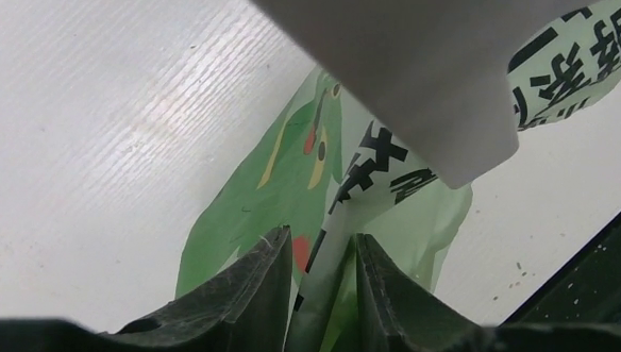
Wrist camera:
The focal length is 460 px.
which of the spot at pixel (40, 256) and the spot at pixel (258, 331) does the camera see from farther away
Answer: the spot at pixel (40, 256)
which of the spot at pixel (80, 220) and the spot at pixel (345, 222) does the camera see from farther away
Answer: the spot at pixel (80, 220)
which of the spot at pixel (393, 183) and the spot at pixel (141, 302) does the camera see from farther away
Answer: the spot at pixel (141, 302)
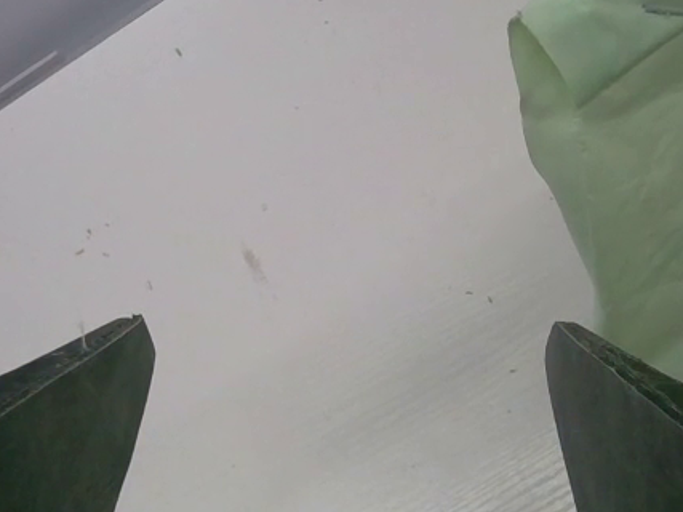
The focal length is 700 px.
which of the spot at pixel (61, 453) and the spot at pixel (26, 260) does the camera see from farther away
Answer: the spot at pixel (26, 260)
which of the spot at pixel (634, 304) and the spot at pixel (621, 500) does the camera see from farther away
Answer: the spot at pixel (634, 304)
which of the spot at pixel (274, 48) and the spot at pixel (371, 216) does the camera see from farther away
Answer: the spot at pixel (274, 48)
